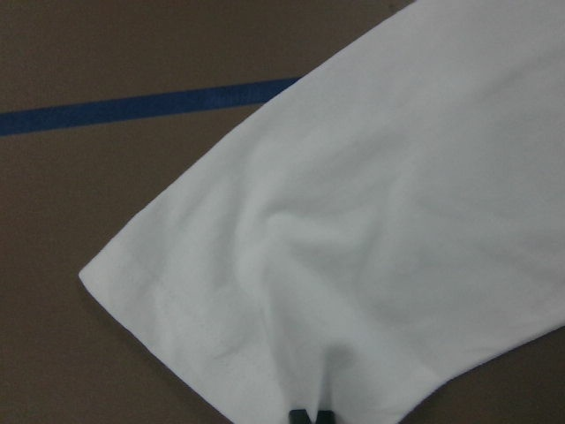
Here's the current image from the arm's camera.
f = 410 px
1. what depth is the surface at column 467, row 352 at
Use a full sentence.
The surface at column 467, row 352 is at a depth of 167 mm.
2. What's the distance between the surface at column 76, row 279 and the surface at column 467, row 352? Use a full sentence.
The surface at column 76, row 279 and the surface at column 467, row 352 sit about 161 mm from each other.
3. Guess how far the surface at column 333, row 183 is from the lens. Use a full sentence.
Along the camera's viewing axis, the surface at column 333, row 183 is 174 mm out.
